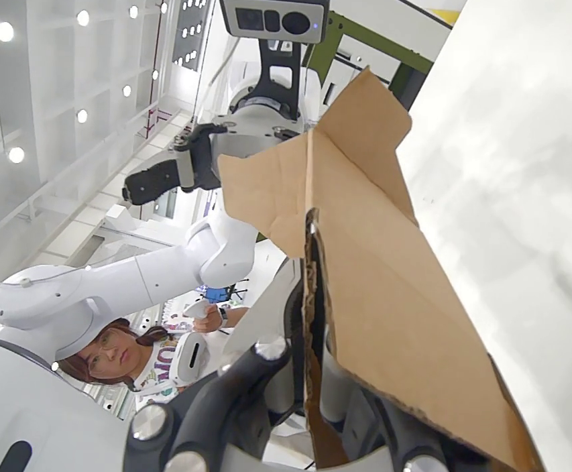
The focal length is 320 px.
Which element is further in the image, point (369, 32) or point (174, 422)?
point (369, 32)

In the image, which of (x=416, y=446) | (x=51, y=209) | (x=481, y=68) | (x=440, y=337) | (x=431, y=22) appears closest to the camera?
(x=416, y=446)

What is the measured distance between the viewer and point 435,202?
1.340 ft

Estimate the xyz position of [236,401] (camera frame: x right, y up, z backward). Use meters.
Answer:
(-0.011, -0.037, -0.071)

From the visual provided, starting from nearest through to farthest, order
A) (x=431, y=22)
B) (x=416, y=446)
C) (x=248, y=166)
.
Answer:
(x=416, y=446)
(x=248, y=166)
(x=431, y=22)

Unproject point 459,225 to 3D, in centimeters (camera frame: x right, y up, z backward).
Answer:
(19.9, 1.5, -35.1)

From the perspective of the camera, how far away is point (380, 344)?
7.0 cm

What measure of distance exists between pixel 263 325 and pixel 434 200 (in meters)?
0.386

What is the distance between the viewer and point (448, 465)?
0.058 m

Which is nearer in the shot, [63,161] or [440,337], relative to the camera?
[440,337]

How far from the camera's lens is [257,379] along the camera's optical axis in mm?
75

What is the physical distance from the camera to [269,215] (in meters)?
0.146

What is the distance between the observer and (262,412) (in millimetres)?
77

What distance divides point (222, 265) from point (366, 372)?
0.475 metres

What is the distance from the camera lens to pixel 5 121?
14.304ft

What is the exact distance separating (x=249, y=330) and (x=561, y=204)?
27.9 centimetres

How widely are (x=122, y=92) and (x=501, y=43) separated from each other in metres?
7.141

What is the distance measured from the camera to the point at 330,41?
750 mm

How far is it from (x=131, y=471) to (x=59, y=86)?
20.415 feet

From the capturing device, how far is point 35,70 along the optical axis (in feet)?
14.558

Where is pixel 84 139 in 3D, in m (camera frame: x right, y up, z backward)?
(-3.380, 1.638, -5.665)

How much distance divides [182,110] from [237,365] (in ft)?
25.623
